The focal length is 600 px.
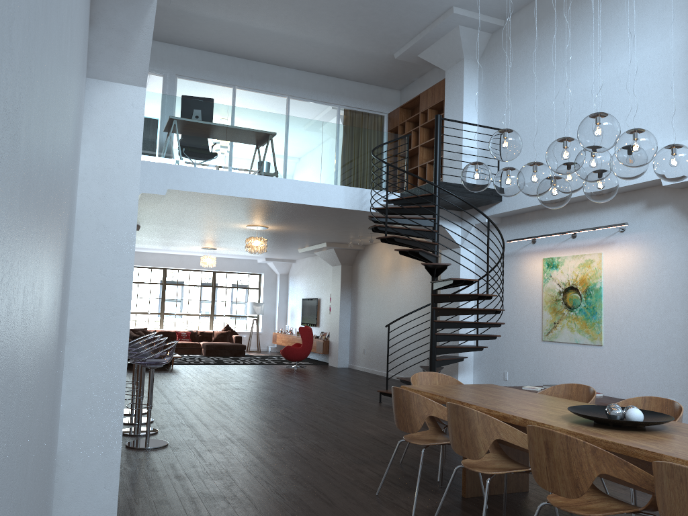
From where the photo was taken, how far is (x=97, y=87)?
314 centimetres

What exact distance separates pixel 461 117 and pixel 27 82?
33.8ft

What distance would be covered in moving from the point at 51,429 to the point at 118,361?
1.02 metres

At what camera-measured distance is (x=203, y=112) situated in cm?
865

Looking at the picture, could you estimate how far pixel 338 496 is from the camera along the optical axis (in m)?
4.44

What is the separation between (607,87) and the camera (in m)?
7.86

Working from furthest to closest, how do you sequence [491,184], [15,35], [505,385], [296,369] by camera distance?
[296,369] → [491,184] → [505,385] → [15,35]

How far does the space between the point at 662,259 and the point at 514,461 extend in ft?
13.9

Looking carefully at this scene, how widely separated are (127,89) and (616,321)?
6490 millimetres

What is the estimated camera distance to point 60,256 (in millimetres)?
1769

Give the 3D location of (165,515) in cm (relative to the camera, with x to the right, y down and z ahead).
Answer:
(-117, 168, 389)

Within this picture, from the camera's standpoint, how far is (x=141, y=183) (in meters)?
8.19

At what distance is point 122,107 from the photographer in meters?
3.19

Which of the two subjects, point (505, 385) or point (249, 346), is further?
point (249, 346)

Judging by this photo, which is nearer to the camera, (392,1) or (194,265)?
(392,1)

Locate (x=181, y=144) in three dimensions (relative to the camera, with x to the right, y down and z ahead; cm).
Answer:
(-231, -161, 850)

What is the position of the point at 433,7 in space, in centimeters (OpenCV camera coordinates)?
(145, -406, 965)

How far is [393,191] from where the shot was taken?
981 centimetres

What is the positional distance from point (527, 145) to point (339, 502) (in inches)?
265

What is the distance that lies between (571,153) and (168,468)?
3.99 metres

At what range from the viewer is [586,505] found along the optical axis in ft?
9.82

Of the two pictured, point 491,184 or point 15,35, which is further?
point 491,184

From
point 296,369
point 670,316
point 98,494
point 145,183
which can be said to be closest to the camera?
point 98,494
